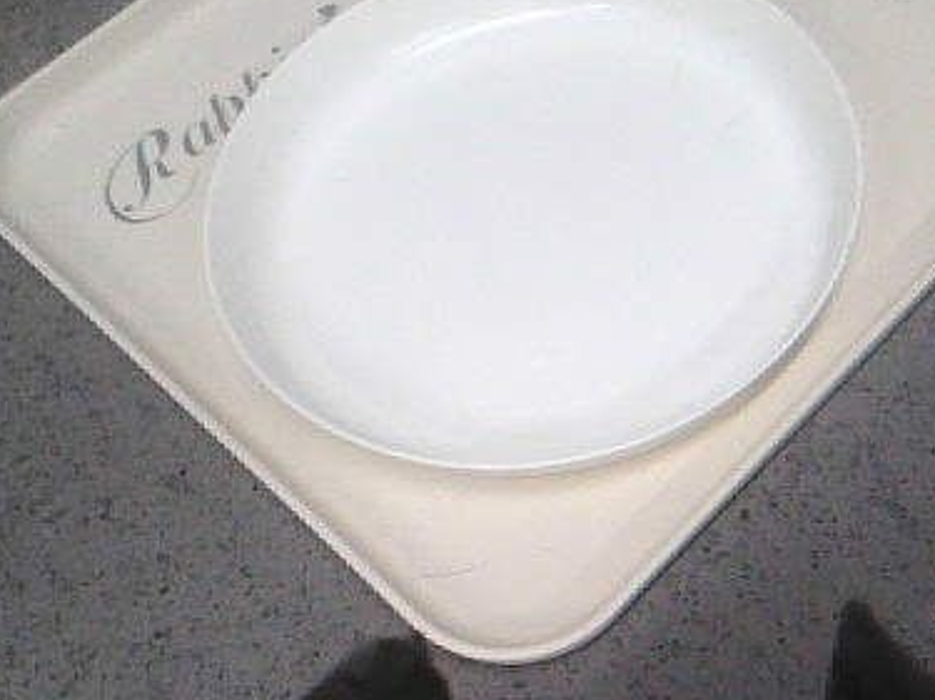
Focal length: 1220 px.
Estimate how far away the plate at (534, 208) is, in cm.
34.0
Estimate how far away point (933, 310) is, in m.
0.332
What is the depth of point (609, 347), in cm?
33.3
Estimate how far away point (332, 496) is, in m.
0.319
